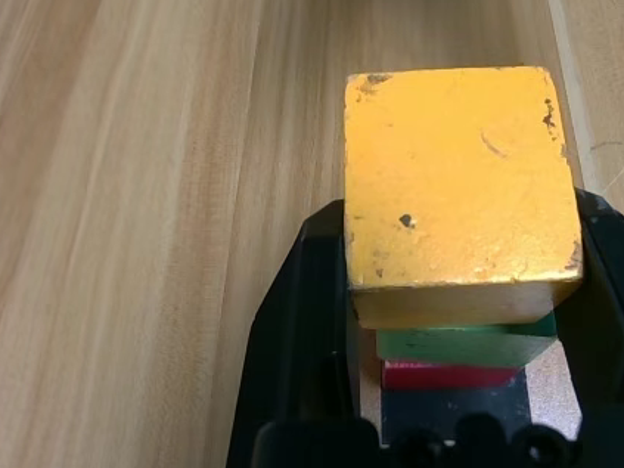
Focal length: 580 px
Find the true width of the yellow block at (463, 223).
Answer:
4.1 cm.
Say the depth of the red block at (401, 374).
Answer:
16.3 cm.
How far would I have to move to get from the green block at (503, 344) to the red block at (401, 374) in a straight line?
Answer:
4.2 cm.
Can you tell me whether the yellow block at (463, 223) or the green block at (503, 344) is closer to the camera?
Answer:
The yellow block.
